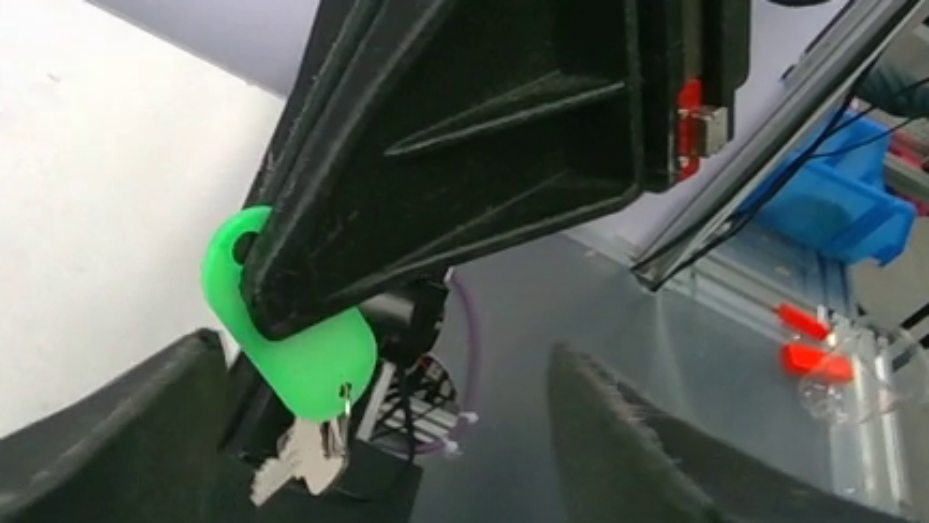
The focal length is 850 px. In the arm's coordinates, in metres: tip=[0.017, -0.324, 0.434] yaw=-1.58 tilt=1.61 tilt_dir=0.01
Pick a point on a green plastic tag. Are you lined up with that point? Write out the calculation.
Green plastic tag: pixel (320, 367)
Where the gripper would land if lowered vertically: (349, 402)
Offset right in the picture ≈ -0.008 m
Offset up in the picture ≈ 0.002 m
Picture right, in the arm's axes = (cos(yaw), sin(yaw)) = (cos(-1.58), sin(-1.58)) = (-0.009, -1.000)
Picture up, in the arm's axes = (-sin(yaw), cos(yaw)) = (1.000, -0.009)
Move = offset right × picture right + offset up × picture up = -0.008 × (-0.009, -1.000) + 0.002 × (1.000, -0.009) = (0.002, 0.008) m
New position = tip + move = (0.017, -0.324) + (0.002, 0.008) = (0.019, -0.316) m
Distance to move = √(0.002² + 0.008²) = 0.008 m
Lined up (within 0.02 m)? 0.008 < 0.02, so yes
